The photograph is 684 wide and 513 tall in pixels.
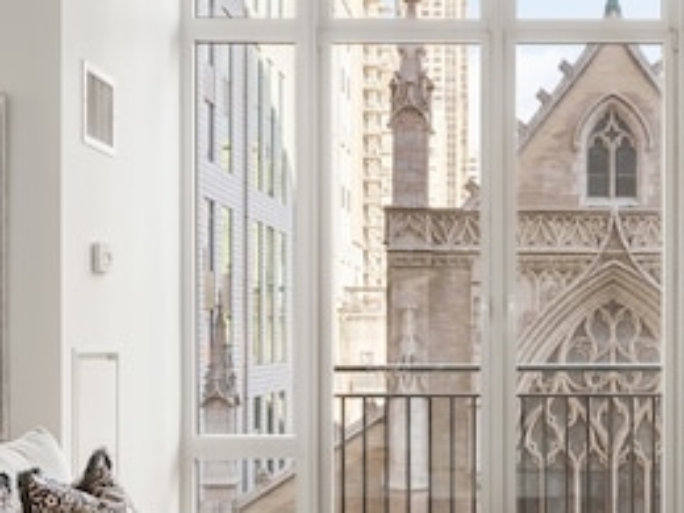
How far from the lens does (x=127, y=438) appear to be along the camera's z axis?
5.05m

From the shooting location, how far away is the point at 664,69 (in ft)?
18.5

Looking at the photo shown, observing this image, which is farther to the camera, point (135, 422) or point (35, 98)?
point (135, 422)

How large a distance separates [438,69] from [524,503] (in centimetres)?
206

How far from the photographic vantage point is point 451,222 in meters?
5.76

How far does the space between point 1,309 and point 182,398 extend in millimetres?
1579

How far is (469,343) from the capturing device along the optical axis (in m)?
5.72

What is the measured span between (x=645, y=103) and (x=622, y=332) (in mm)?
1069

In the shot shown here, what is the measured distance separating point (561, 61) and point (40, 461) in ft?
10.8

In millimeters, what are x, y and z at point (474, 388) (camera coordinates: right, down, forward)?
(614, 610, 5698)

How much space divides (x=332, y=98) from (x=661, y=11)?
62.0 inches

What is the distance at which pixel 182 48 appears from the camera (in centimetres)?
594

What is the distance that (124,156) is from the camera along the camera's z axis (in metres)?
5.12

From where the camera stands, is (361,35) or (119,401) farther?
(361,35)

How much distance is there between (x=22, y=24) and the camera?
4387mm

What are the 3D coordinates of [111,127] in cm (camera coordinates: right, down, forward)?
(-85, -48, 492)

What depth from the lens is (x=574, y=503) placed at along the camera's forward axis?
221 inches

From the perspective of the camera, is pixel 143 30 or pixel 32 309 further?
pixel 143 30

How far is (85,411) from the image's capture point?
15.0 feet

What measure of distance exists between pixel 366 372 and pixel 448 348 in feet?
1.30

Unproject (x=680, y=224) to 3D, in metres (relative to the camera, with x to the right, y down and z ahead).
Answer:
(1.54, -0.15, 5.54)
